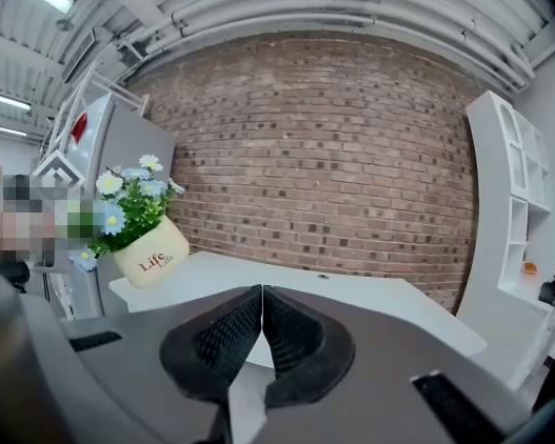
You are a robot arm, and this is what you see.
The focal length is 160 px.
Input: Compute the depth of the surface at [259, 136] in camera coordinates.
Output: 87.2 cm
Input: Estimate the real-world distance between the cream pot at pixel [153, 257] and the surface at [388, 201].
Output: 100.0 cm
Input: Is the gap between the camera and the cream pot at pixel [153, 257] smaller than 8 cm?
Output: no
Input: I want the one farther from the camera, the surface at [355, 310] or the surface at [177, 123].
Output: the surface at [177, 123]
Input: Which one is closer to the lens, the surface at [395, 190] or the surface at [322, 302], in this image?
Output: the surface at [322, 302]
Input: distance from camera to the surface at [388, 201]?
Output: 78.4 cm
